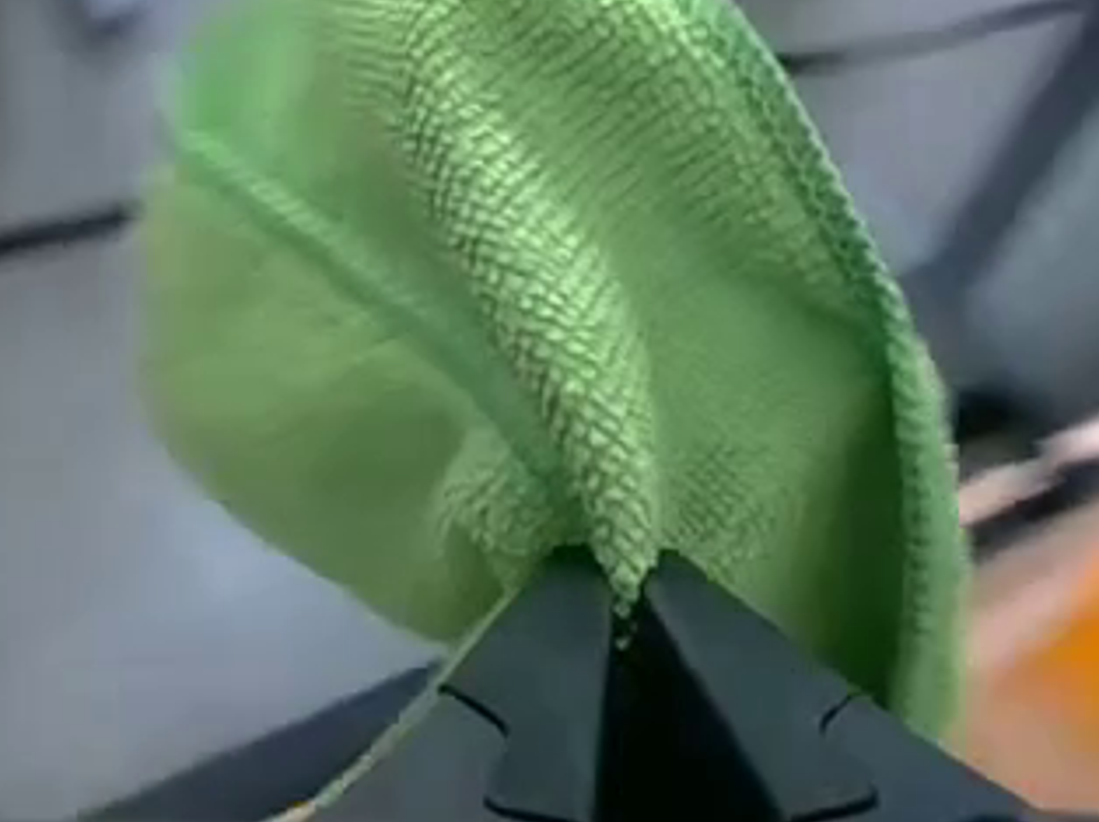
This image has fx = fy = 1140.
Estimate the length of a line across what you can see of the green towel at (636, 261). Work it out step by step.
Actual size: about 7.4 cm
Endpoints: (429, 634), (758, 45)
Size in the image = sqrt((758 - 429)^2 + (634 - 45)^2) = 675 px
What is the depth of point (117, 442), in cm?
164.6
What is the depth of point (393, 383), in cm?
12.3
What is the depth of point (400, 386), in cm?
12.3
